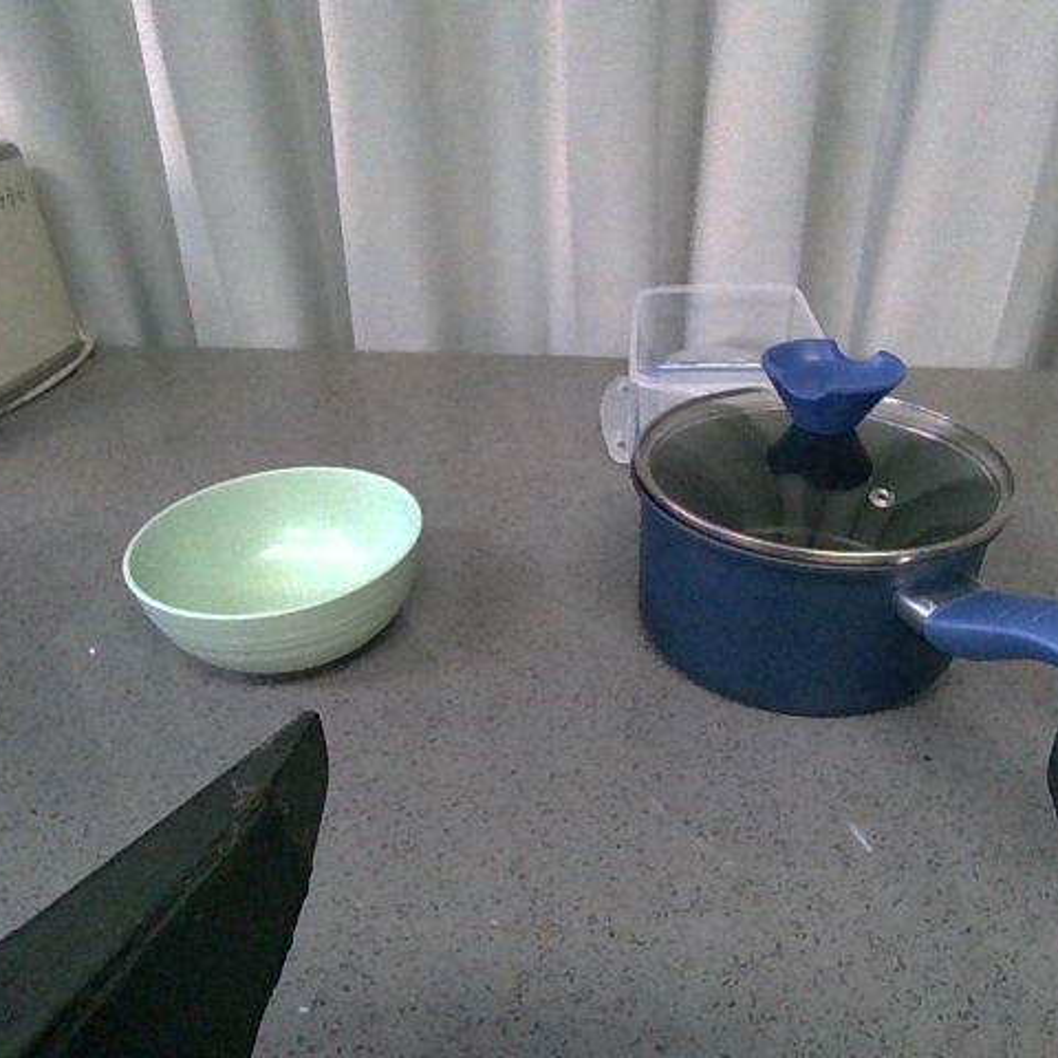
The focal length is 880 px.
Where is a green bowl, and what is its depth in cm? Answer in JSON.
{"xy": [274, 571], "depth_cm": 45.9}
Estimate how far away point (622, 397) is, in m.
0.649
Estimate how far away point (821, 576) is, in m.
0.334
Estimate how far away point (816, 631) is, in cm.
35.0
